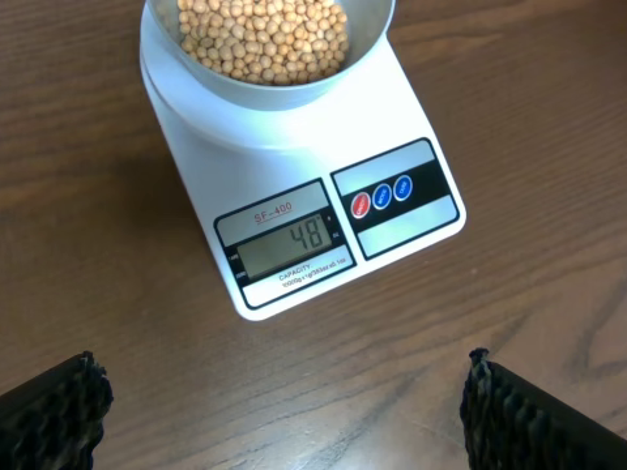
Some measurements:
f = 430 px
I want to know how far pixel (212, 449) is from the camera. Answer: approximately 22.8 centimetres
I need to know: is pixel (523, 210) nearer the camera than pixel (324, 103) is? Yes or no? Answer: no
How far into the scene is pixel (98, 186), counting from the camera? Answer: approximately 24.5 centimetres
Judge whether pixel (427, 351) lies more than 50 centimetres away from the camera. Yes or no? Answer: no
Figure out whether pixel (63, 371) or pixel (320, 299) is nearer the camera. Answer: pixel (63, 371)
